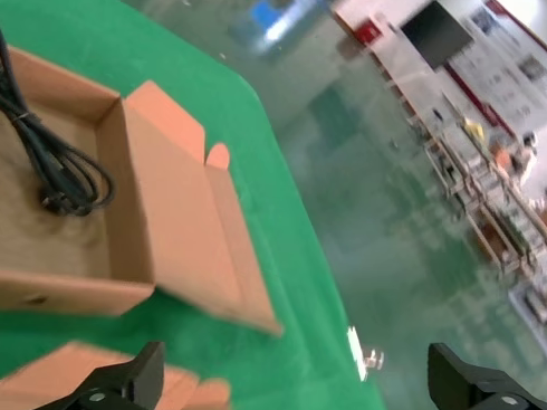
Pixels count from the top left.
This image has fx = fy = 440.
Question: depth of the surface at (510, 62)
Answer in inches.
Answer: It's roughly 200.4 in from the lens.

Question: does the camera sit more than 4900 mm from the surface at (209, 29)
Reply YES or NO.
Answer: NO

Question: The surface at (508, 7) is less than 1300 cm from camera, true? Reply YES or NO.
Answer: YES

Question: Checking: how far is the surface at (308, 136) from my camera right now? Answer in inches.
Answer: Around 129.0 in.

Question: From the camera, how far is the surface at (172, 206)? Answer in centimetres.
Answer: It's roughly 48.1 cm from the lens.

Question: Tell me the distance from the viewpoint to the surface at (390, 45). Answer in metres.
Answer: Roughly 6.060 m from the viewpoint.

